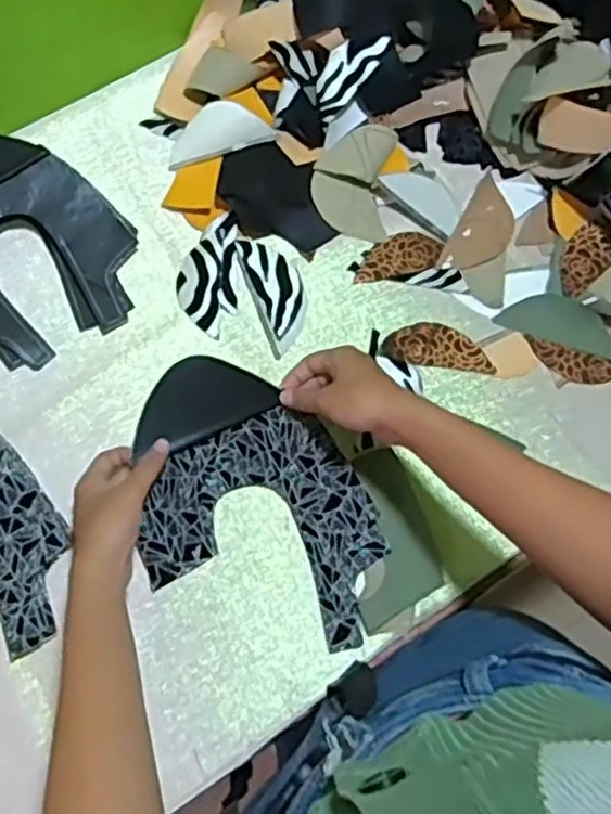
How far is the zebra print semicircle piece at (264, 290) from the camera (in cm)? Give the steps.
Opposite edges: (241, 236), (293, 345)
Actual span ~ 11.3 cm
Span in the image = sqrt((293 - 241)**2 + (345 - 236)**2) = 121 px
Focal length ~ 770 px
Depth = focal length * actual span / span in the image = 770 * 11.3 / 121 = 71.9 cm
